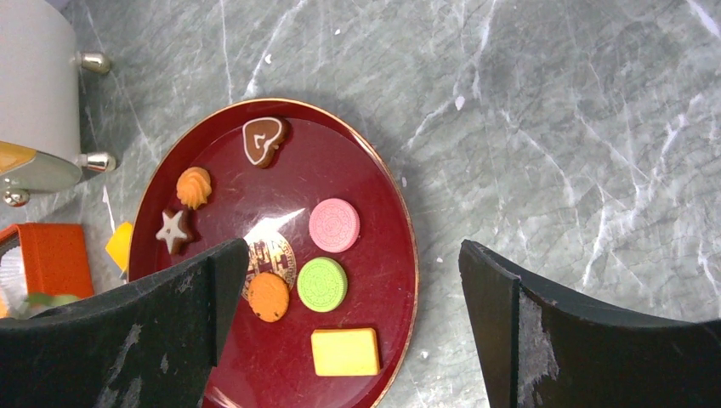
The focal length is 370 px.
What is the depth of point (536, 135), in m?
0.265
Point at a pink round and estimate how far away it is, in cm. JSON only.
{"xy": [334, 225], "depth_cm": 30.7}
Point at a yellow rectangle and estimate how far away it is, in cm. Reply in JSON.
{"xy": [343, 348], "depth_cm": 29.3}
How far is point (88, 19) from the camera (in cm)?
47.5
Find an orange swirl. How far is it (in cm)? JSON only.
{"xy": [194, 189], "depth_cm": 36.4}
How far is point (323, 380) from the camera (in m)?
0.307
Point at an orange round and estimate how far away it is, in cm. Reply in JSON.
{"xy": [269, 295], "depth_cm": 32.6}
